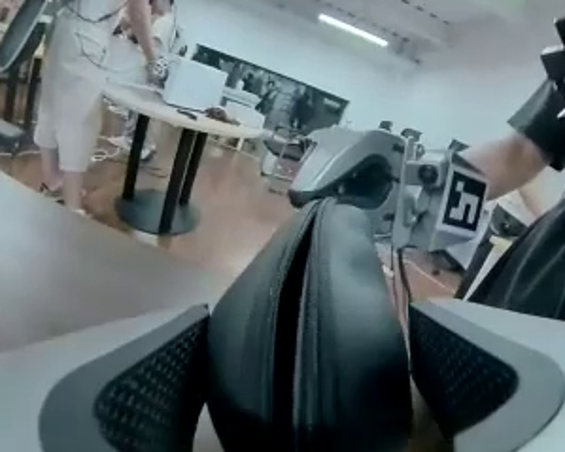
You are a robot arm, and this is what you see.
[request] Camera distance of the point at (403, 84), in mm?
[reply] 4322 mm
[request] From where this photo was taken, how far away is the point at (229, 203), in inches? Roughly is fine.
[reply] 97 in
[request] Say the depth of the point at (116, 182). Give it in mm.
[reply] 1951 mm
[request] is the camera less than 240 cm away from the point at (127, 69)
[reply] Yes
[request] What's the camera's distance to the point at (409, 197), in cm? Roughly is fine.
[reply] 24 cm
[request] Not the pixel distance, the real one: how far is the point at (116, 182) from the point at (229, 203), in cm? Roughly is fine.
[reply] 92 cm
